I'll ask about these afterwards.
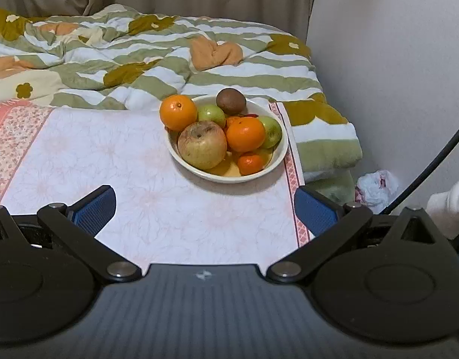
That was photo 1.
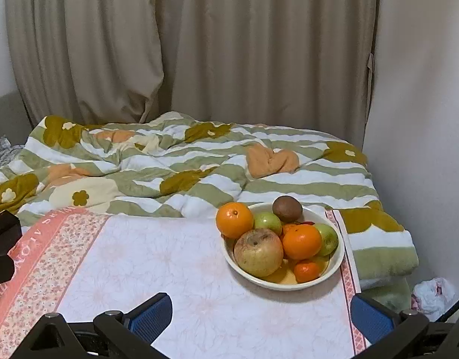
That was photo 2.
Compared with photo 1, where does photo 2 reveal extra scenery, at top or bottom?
top
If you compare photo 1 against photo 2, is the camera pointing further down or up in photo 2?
up
